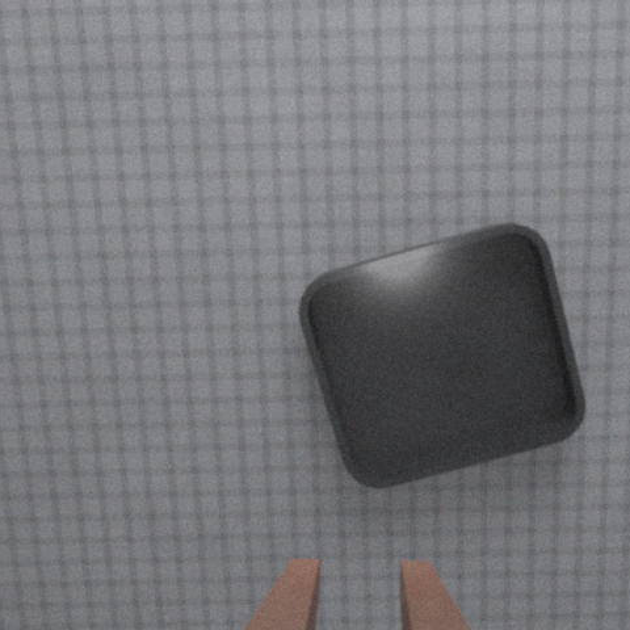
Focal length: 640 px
Looking at this frame, how far are the fingertips from the tray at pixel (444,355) (millimetres)? 197 mm
How far is it from the fingertips to pixel (628,477) (millimetres)? 249 mm
What's the distance to pixel (470,293) from the camera position (millimetres)? 322 mm
Is pixel (470,293) to the gripper's left or to its right? right
need the TCP aimed at pixel (470,293), camera frame up or down? up
